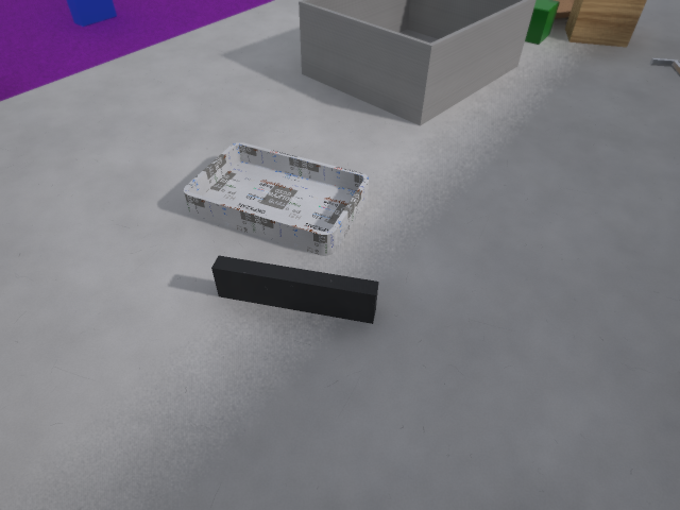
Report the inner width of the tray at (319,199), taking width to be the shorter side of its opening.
6.3cm.
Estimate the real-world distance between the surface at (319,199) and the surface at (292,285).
9.8cm.
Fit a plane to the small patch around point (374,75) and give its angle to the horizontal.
90 deg.
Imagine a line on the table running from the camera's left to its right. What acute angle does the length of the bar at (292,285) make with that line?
12 deg.
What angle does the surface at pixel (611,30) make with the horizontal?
90 deg.
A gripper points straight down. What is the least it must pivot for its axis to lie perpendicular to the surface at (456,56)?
90 deg.
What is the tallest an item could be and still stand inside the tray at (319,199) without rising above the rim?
1.4cm.
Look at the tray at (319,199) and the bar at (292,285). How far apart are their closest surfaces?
3.6cm.
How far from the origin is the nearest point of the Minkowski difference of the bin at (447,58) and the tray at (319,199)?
11.0cm.
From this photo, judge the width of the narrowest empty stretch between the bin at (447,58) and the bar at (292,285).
20.9cm.
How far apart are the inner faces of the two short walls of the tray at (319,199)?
10.2cm.
